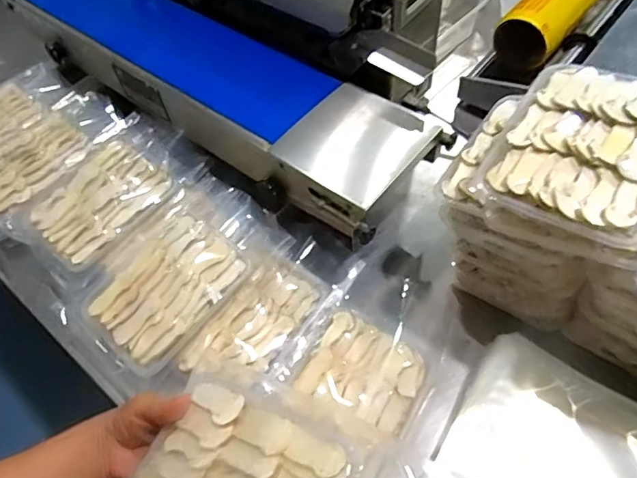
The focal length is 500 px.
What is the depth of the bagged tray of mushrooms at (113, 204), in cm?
68.9
